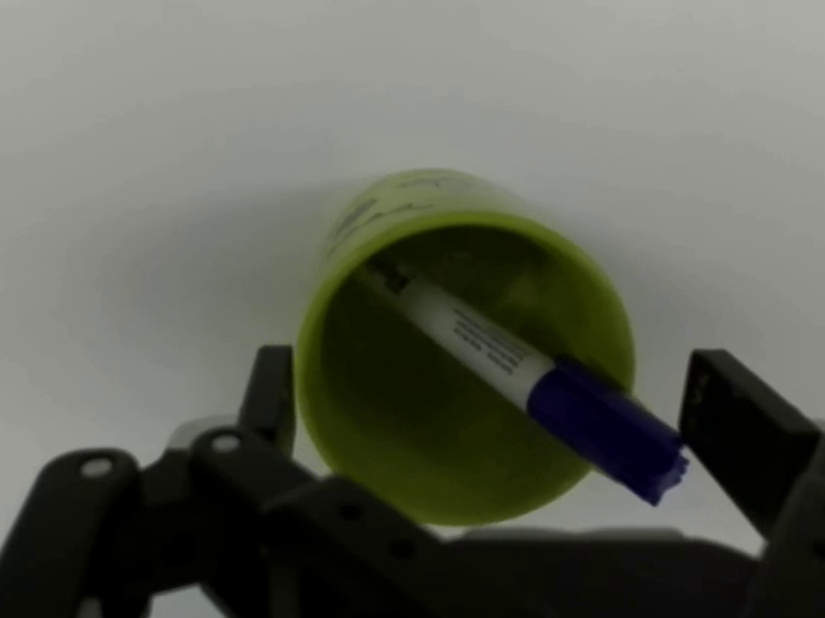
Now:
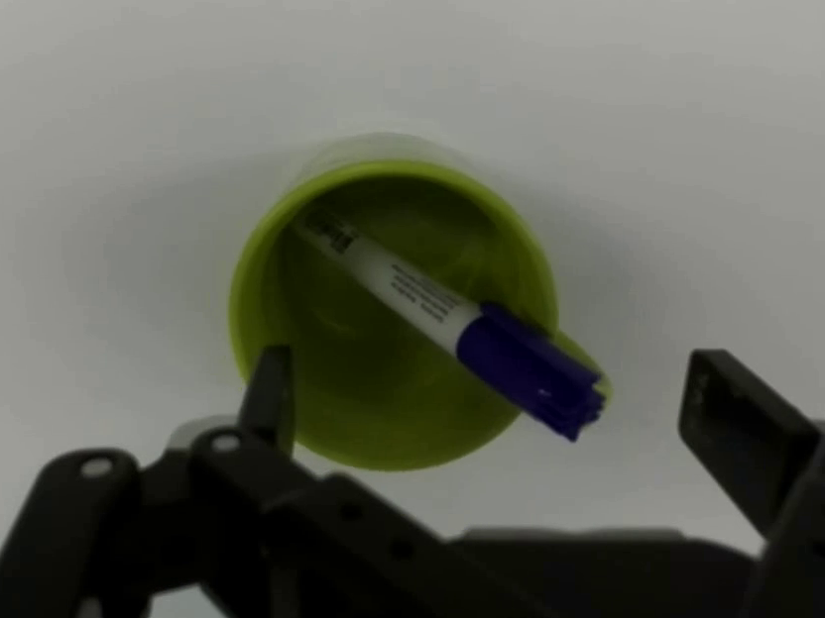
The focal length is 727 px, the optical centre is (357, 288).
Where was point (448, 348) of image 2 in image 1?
[519, 402]
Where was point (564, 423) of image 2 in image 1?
[649, 489]
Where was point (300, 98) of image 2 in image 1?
[351, 131]
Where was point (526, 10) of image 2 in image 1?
[584, 49]
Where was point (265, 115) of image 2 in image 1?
[314, 147]
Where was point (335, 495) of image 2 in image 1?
on the gripper
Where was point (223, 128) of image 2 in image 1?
[270, 159]
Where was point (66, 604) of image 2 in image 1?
on the gripper
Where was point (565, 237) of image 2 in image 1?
[614, 277]
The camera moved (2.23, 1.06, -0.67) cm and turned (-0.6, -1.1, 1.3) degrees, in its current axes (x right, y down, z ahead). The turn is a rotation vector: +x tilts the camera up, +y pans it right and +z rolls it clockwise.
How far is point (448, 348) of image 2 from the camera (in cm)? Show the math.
Same point in image 1: (519, 402)
Lens distortion: small
Corrected for the turn = (519, 402) rotated by (0.6, 1.1, -1.3) degrees = (536, 391)
Parallax in x = 536 - 448 = 88 px
Pixels from centre = 536 - 357 = 179 px
Depth = (focal length * move right - pixels from centre * move ahead) / parallax = (727 * 2.23 - 179 * (-0.67)) / 88 = (1621.21 - (-119.93)) / 88 = 1741.14 / 88 = 19.8 cm
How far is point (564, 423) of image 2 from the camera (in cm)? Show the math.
Same point in image 1: (649, 489)
Lens distortion: small
Corrected for the turn = (649, 489) rotated by (0.6, 1.1, -1.3) degrees = (669, 476)
Parallax in x = 669 - 564 = 105 px
Pixels from centre = 669 - 357 = 312 px
Depth = (focal length * move right - pixels from centre * move ahead) / parallax = (727 * 2.23 - 312 * (-0.67)) / 105 = (1621.21 - (-209.04)) / 105 = 1830.25 / 105 = 17.4 cm
